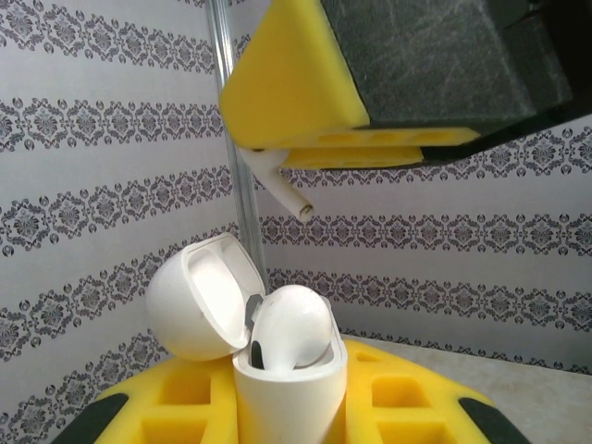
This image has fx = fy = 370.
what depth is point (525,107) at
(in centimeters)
7.1 centimetres
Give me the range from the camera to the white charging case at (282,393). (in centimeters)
5.9 centimetres
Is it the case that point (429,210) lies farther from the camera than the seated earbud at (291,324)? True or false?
true
